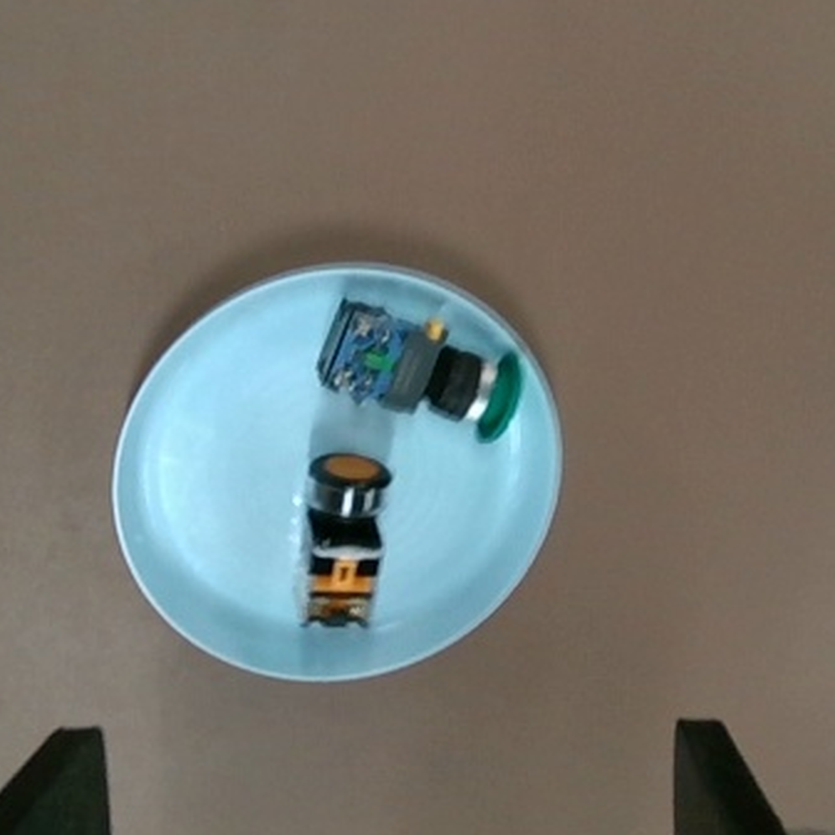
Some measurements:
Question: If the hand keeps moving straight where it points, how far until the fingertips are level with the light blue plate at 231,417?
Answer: About 232 mm.

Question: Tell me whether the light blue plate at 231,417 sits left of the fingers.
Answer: Yep.

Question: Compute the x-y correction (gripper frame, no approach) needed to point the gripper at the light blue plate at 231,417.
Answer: Left 82 mm, up 27 mm.

